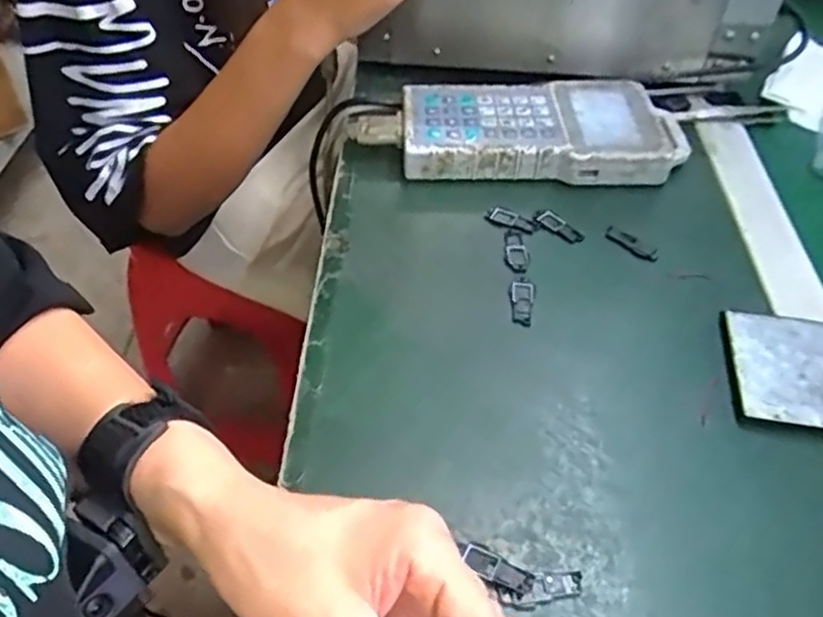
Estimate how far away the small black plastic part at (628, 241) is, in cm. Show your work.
Edges: (606, 228), (656, 259)
Actual span ~ 4.1 cm
Span in pixels = sqrt((656 - 606)**2 + (259 - 228)**2) = 59 px
Focal length ~ 690 px
Distance from the camera = focal length * actual span / span in pixels = 690 * 4.1 / 59 = 47.9 cm
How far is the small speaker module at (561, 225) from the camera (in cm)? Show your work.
Edges: (537, 212), (580, 242)
Actual span ~ 3.8 cm
Span in pixels = sqrt((580 - 537)**2 + (242 - 212)**2) = 52 px
Distance from the camera = focal length * actual span / span in pixels = 690 * 3.8 / 52 = 50.4 cm
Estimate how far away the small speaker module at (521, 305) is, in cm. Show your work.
Edges: (524, 277), (517, 324)
Actual span ~ 3.1 cm
Span in pixels = sqrt((524 - 517)**2 + (324 - 277)**2) = 48 px
Distance from the camera = focal length * actual span / span in pixels = 690 * 3.1 / 48 = 44.6 cm
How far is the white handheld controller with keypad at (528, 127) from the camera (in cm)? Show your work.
Edges: (402, 136), (684, 136)
Actual span ~ 22.6 cm
Span in pixels = 684 - 402 = 282 px
Distance from the camera = focal length * actual span / span in pixels = 690 * 22.6 / 282 = 55.3 cm
